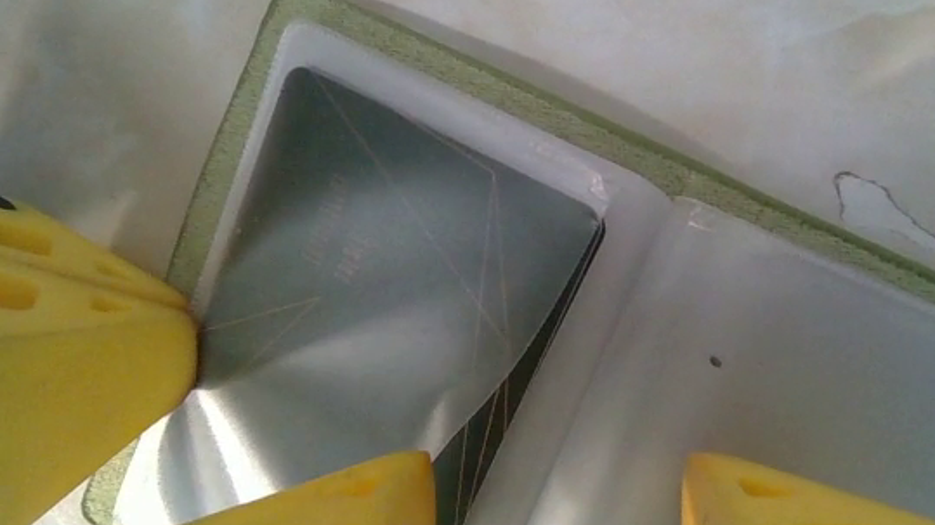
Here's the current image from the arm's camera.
Would you say the silvery-grey credit card at x=382, y=276 is less than 3in from the gripper's fingertips?
=> yes
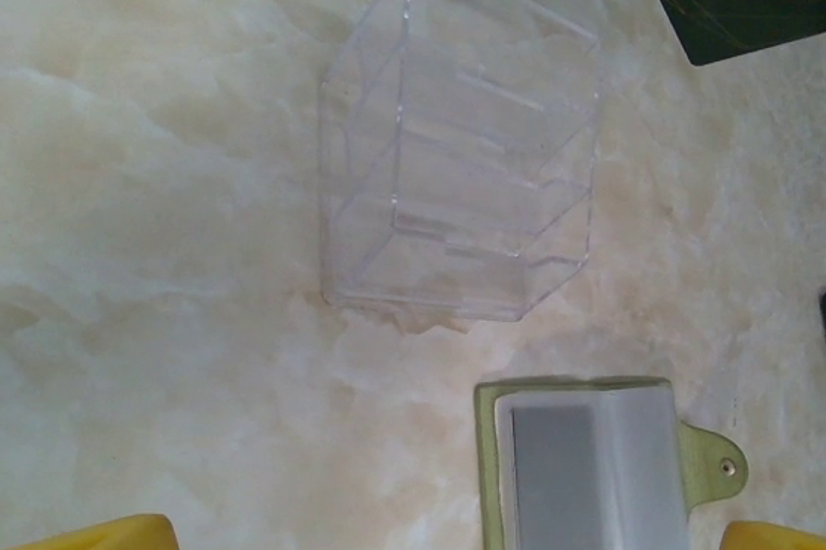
Would you say the grey card at x=556, y=499 is less than 10in from the gripper's fingertips?
=> yes
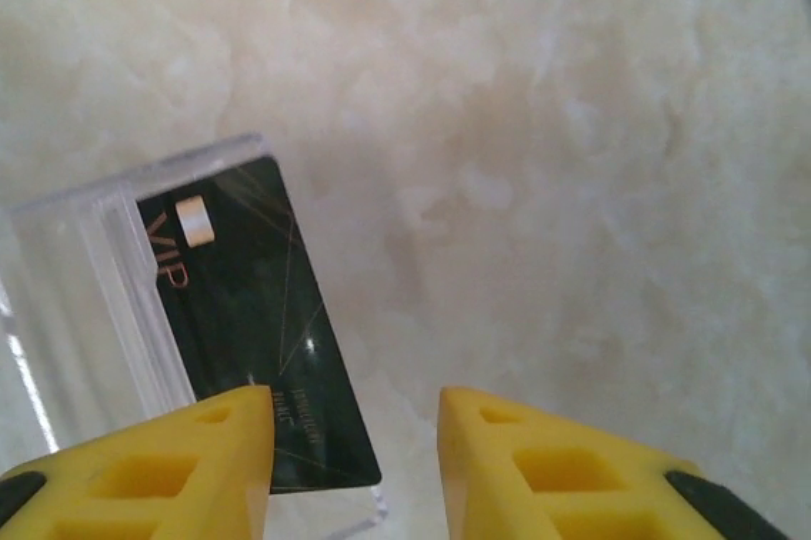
Would you say the black card at x=247, y=312 is less than 3in from the gripper's fingertips?
=> yes
